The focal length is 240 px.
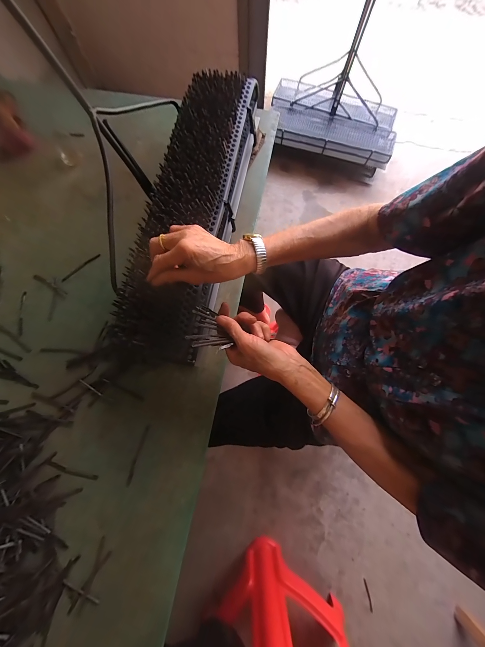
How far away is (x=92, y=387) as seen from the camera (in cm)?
45.2

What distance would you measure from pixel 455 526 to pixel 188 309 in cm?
40.9

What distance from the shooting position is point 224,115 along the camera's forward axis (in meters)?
0.462

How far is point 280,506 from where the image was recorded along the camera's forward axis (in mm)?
934

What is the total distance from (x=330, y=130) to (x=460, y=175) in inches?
48.51

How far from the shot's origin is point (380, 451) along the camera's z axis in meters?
0.293

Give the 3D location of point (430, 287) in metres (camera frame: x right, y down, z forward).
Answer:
(0.213, -0.041, 0.266)

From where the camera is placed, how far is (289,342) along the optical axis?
1.953 ft

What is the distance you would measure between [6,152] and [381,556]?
5.820ft

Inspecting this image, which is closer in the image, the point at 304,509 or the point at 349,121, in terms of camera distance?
the point at 304,509

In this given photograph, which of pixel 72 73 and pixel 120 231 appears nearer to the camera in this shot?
pixel 120 231

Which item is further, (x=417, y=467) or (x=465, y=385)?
(x=417, y=467)

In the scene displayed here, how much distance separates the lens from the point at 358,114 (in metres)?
1.196

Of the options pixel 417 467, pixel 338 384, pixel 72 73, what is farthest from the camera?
pixel 72 73

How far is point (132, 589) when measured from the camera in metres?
0.384

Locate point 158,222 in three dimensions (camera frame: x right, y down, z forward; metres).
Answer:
(-0.147, -0.176, 0.410)

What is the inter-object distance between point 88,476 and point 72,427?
0.300 feet

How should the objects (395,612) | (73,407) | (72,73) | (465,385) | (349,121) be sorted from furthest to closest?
(349,121) → (72,73) → (395,612) → (73,407) → (465,385)

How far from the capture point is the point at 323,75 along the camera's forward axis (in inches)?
51.86

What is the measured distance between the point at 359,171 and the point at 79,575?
1.735 meters

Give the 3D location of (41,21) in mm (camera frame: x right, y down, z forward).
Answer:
(-697, -1046, 814)

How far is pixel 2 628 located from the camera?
343 millimetres

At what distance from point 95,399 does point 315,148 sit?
148.5cm
